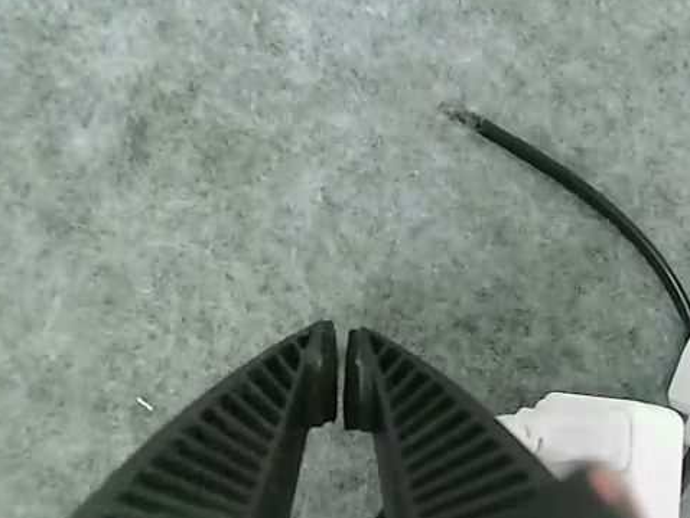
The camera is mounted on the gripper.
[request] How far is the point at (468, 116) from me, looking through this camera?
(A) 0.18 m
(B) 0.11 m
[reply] A
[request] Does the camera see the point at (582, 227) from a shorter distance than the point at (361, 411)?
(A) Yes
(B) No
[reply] B
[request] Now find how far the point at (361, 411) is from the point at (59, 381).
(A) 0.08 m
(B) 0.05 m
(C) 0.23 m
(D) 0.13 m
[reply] A
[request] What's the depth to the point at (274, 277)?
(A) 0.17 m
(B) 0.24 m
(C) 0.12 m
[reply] A
